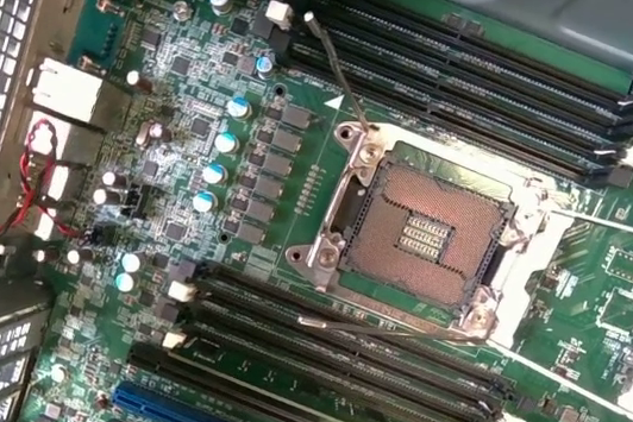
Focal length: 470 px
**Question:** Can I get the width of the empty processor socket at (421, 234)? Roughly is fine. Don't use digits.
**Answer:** two inches

